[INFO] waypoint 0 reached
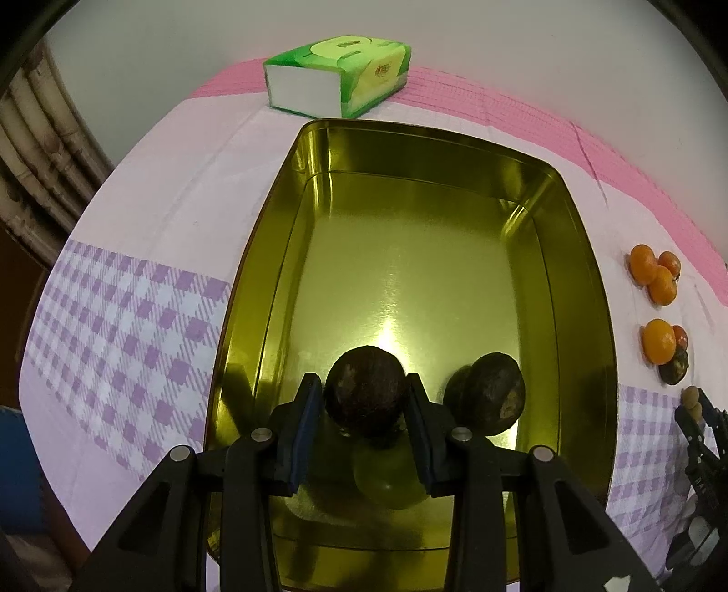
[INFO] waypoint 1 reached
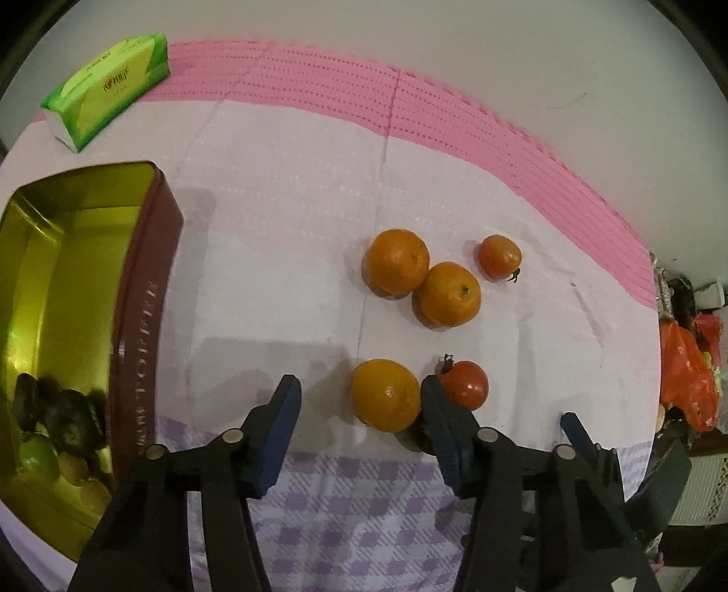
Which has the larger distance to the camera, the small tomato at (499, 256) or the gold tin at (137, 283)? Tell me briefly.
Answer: Looks like the small tomato.
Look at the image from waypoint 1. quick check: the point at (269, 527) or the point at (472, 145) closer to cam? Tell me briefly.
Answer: That's the point at (269, 527).
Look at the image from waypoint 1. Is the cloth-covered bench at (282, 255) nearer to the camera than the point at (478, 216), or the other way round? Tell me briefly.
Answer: the cloth-covered bench at (282, 255)
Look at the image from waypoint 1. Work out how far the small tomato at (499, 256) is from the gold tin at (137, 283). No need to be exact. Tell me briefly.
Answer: Looks like 22 cm.
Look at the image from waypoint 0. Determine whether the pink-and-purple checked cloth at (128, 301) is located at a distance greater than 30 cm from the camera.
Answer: No.
